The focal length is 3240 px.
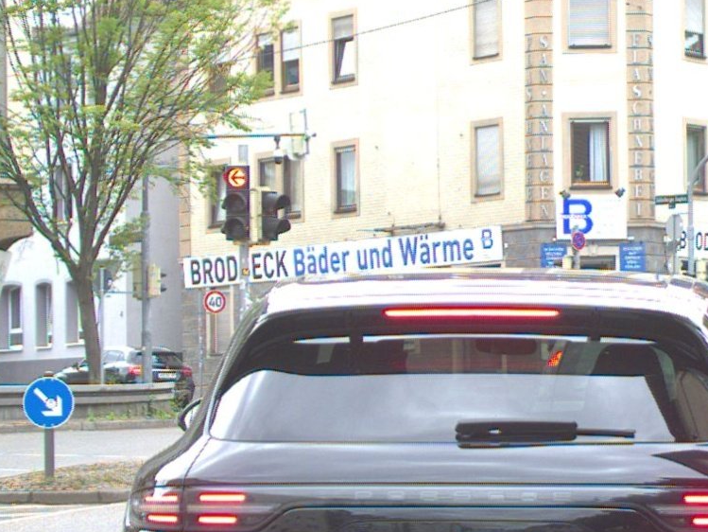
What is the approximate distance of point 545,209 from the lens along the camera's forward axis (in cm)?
7434

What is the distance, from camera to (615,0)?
243ft

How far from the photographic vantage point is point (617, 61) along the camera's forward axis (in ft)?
243

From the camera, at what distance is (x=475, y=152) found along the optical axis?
76814 millimetres

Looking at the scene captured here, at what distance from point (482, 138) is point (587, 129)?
3.41m

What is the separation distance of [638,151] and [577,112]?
1679 millimetres

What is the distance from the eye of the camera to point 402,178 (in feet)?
260

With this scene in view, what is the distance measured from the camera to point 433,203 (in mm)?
78254

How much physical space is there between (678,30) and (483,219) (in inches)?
257

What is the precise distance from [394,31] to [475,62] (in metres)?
3.54

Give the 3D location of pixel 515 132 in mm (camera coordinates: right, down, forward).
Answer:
(3766, -3113, 75706)

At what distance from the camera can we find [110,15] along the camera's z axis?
2336 inches

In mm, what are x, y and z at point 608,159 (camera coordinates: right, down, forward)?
(6223, -2590, 79242)

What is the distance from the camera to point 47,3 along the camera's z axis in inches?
2180

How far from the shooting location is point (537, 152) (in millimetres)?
74843

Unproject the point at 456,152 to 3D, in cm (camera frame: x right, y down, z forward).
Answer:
(243, -268, 7748)
